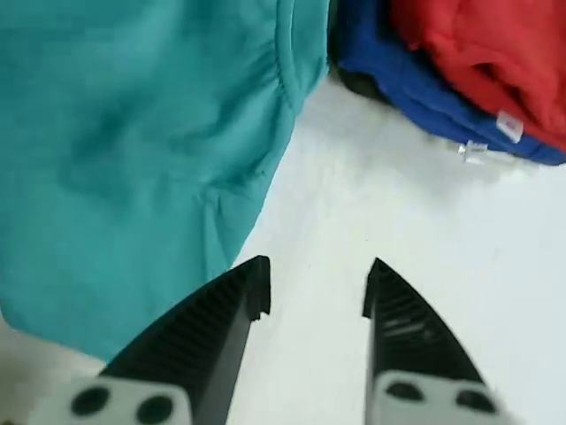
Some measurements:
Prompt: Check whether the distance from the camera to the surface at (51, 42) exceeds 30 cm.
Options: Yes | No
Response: No

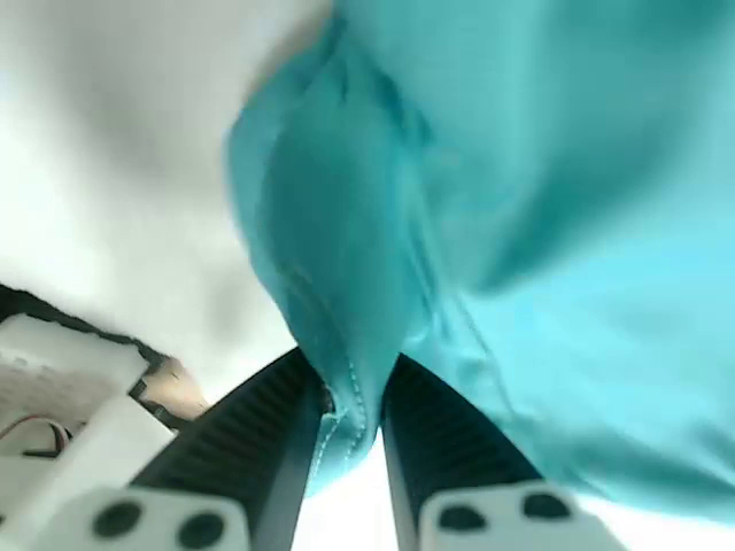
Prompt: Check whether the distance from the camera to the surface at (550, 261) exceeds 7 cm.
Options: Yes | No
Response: Yes

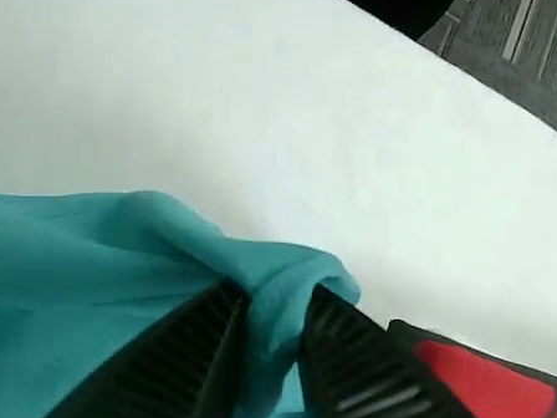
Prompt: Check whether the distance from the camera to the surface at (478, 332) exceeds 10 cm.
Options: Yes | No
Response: Yes

